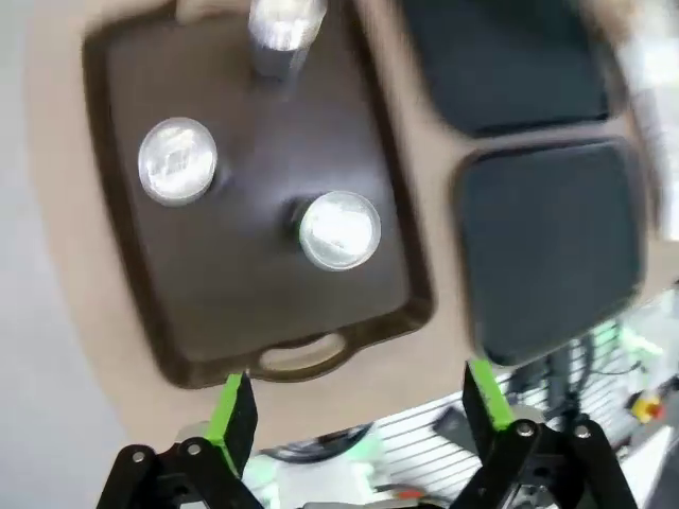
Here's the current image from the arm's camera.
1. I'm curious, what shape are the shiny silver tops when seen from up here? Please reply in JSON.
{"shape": "round"}
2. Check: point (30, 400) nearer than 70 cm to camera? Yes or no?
yes
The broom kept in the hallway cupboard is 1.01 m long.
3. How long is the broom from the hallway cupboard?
The broom is 1.01 m long.
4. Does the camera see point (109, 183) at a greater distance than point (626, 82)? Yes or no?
no
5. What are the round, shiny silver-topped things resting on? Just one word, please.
Tray
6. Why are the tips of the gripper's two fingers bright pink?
They aren't pink; the strips on the gripper's fingers are bright green.
